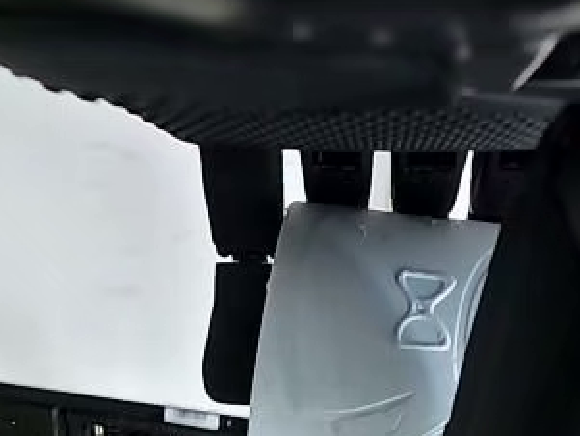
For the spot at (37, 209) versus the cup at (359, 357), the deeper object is the spot at (37, 209).
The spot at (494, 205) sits 4.7 inches from the camera.
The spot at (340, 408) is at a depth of 3.8 inches.
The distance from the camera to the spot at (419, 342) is 3.9 inches.
